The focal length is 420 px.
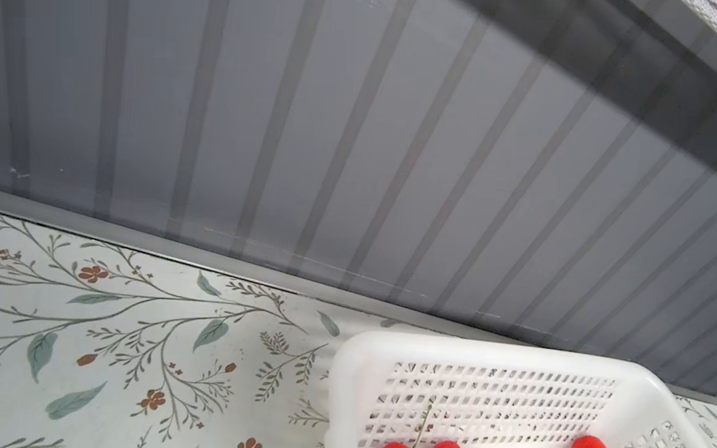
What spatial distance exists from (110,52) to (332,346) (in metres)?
0.27

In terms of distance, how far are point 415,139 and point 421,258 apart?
13.0cm

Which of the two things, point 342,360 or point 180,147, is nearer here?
point 342,360

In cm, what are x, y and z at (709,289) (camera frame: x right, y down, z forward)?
(45.2, 7.8, 47.2)

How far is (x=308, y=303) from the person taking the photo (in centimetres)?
41.2

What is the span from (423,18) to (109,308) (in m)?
0.30

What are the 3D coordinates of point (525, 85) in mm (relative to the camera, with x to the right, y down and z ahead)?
(140, -107, 340)

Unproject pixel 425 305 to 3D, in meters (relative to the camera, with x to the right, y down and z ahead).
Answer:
(0.081, 0.091, 0.488)

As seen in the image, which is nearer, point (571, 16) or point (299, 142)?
point (571, 16)

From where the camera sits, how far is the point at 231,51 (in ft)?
1.11

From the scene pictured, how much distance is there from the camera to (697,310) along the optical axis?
19.58 inches

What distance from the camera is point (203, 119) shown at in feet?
1.21

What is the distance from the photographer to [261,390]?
13.12 inches

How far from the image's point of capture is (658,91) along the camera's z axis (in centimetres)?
33.6

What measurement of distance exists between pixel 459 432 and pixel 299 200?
238mm

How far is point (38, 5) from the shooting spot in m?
0.33

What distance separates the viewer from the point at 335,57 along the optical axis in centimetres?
33.5

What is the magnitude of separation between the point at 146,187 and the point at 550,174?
36.3 centimetres

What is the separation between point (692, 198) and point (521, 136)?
0.21m

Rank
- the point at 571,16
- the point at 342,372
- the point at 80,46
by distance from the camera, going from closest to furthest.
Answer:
the point at 342,372 < the point at 571,16 < the point at 80,46

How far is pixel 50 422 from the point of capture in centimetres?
27.6

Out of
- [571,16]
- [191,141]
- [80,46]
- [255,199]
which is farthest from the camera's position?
[255,199]
